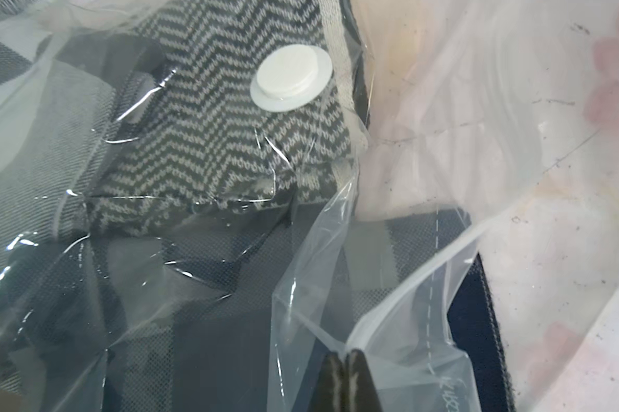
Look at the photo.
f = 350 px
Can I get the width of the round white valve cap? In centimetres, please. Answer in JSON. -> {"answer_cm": 5.6}
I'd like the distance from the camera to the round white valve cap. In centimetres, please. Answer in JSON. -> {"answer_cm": 22.2}
